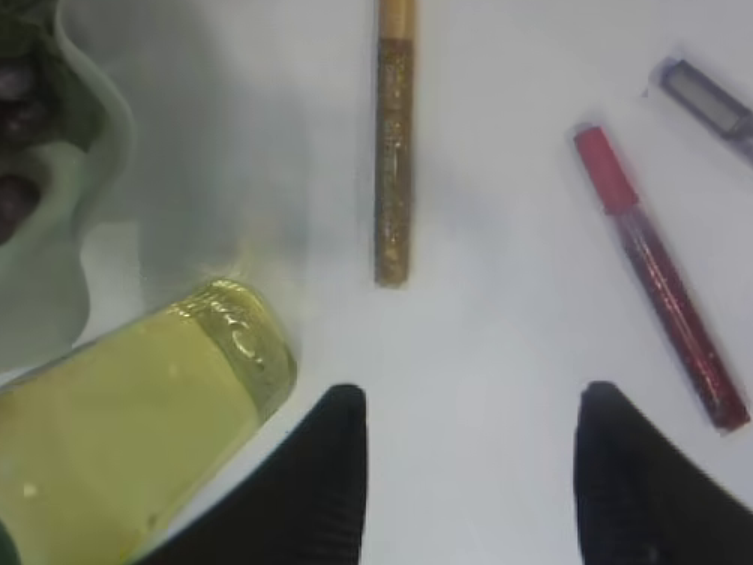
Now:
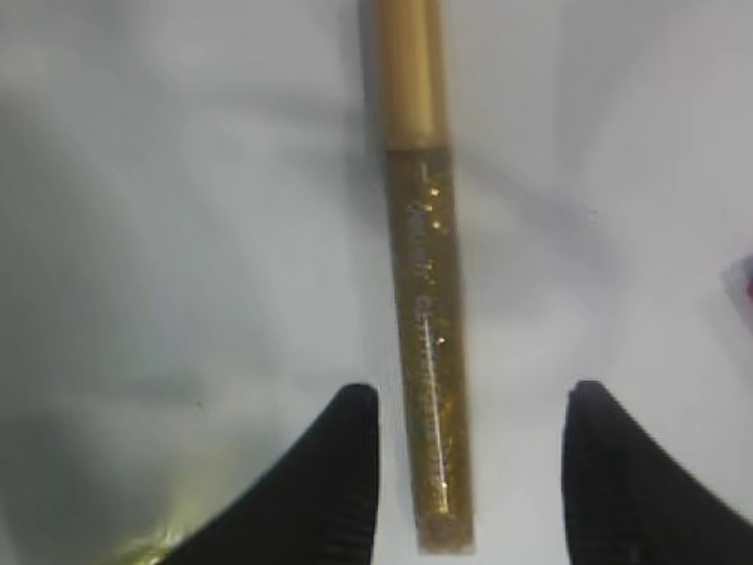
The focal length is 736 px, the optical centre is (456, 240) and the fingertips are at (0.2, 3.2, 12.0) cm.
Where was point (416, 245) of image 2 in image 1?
[388, 89]
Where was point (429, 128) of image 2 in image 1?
[402, 28]
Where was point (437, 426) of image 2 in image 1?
[391, 196]
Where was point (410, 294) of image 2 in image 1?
[382, 118]
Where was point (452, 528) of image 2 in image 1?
[395, 268]
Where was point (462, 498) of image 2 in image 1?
[403, 252]
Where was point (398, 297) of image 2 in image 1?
[377, 120]
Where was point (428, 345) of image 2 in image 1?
[390, 148]
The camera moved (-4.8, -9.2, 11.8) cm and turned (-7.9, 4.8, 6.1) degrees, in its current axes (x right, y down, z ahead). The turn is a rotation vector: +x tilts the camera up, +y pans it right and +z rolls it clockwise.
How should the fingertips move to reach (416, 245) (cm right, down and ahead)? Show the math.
In image 1: (388, 89)
Lens distortion: small
Corrected for the turn = (388, 89) rotated by (7.9, -4.8, -6.1) degrees = (299, -11)
Parallax in y = -11 - 245 = -256 px
Pixels from centre = -11 - 240 = -251 px
Depth = (focal length × move down - pixels from centre × move ahead) / parallax = (736 × (-9.2) - (-251) × 11.8) / (-256) = (-6771.2 - (-2961.8)) / (-256) = -3809.4 / (-256) = 14.9 cm
Right of the camera = (x - centre x) × depth / focal length = (416 - 456) × 14.9 / 736 = -0.8 cm
Down from the camera = (y - centre y) × depth / focal length = (245 - 240) × 14.9 / 736 = 0.1 cm
Offset = (right, down, depth) - fingertips = (-0.8, 0.1, 14.9) - (0.2, 3.2, 12.0) = (-1.0, -3.1, 2.9) cm
Between the fingers? no
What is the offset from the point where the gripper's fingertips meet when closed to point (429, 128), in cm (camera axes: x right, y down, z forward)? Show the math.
In image 1: (402, 28)
Lens distortion: small
Corrected for the turn = (402, 28) rotated by (7.9, -4.8, -6.1) degrees = (306, -79)
Parallax in y = -79 - 128 = -207 px
Pixels from centre = -79 - 240 = -319 px
Depth = (focal length × move down - pixels from centre × move ahead) / parallax = (736 × (-9.2) - (-319) × 11.8) / (-207) = (-6771.2 - (-3764.2)) / (-207) = -3007 / (-207) = 14.5 cm
Right of the camera = (x - centre x) × depth / focal length = (429 - 456) × 14.5 / 736 = -0.5 cm
Down from the camera = (y - centre y) × depth / focal length = (128 - 240) × 14.5 / 736 = -2.2 cm
Offset = (right, down, depth) - fingertips = (-0.5, -2.2, 14.5) - (0.2, 3.2, 12.0) = (-0.7, -5.4, 2.5) cm
Between the fingers? no
